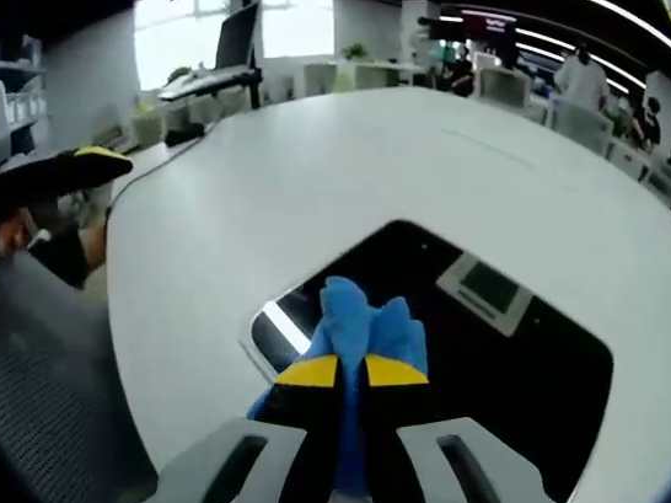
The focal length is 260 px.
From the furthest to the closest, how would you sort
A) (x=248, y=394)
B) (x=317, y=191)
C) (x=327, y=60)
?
(x=327, y=60) → (x=317, y=191) → (x=248, y=394)

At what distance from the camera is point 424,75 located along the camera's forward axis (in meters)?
3.252

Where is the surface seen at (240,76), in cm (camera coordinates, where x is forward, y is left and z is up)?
(58.8, 27.6, 49.9)

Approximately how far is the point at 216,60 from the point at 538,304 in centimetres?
112.6

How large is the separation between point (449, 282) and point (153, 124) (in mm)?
2460

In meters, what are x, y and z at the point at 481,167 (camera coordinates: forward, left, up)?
(0.315, -0.208, 0.117)

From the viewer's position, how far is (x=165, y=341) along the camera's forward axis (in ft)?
0.459

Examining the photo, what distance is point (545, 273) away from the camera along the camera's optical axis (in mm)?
170

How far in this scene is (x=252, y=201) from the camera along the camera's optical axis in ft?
0.845

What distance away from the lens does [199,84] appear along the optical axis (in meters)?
0.603

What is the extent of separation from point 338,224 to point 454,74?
4271 mm

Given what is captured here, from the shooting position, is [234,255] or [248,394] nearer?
[248,394]

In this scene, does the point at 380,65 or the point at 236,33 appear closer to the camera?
the point at 236,33

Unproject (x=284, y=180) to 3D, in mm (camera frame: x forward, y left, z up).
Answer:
(288, 59, 82)

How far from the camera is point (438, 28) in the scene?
2512 mm

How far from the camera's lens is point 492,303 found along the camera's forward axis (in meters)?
0.149

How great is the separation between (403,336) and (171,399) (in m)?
0.138

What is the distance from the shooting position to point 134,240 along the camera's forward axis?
21.8cm

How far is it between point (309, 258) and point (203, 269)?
86 mm

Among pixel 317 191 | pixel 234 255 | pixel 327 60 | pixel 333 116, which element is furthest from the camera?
pixel 327 60

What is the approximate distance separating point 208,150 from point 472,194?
1.366 ft

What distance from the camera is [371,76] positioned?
3239 millimetres

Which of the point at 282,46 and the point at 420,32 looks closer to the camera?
the point at 420,32
